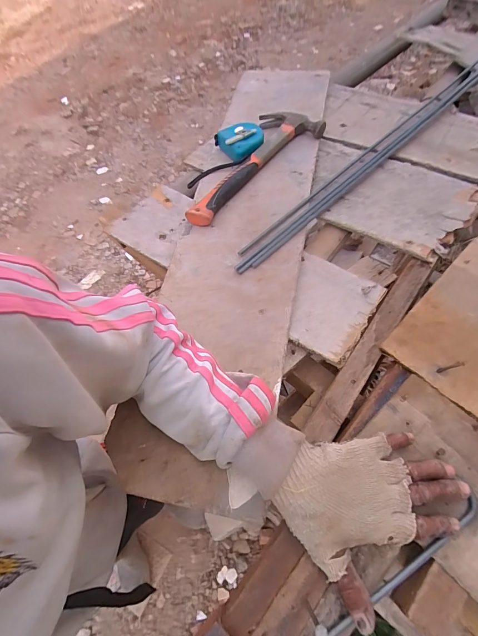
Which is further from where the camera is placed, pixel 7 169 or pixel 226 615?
pixel 7 169

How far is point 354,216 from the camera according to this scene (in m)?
0.54

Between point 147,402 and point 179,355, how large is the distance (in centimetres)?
5.9

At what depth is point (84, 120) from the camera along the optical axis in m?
2.21

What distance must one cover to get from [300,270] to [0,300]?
1.321 feet

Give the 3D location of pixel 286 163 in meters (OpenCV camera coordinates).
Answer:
(0.091, -0.295, 0.601)

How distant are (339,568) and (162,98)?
8.874ft

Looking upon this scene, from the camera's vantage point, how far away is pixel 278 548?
0.33m

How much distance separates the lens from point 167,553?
44.90 inches

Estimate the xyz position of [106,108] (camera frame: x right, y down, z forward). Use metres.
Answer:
(-0.946, -1.497, 2.250)

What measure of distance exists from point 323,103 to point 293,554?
0.82 metres

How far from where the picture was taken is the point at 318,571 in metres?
0.31

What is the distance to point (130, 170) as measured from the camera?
6.930 ft

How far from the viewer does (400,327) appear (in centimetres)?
42.2

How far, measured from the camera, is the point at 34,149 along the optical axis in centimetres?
214.3

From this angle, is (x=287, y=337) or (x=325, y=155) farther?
(x=325, y=155)

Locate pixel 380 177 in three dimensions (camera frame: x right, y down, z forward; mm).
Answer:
(257, -255, 573)

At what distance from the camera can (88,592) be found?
37.1 cm

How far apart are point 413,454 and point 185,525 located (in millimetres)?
1090

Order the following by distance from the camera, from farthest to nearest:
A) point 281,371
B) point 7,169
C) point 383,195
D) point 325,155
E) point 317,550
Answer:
point 7,169, point 325,155, point 383,195, point 281,371, point 317,550

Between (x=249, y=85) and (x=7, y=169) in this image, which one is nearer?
(x=249, y=85)

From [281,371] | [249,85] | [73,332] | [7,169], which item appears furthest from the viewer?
[7,169]

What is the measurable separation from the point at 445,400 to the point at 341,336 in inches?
5.53
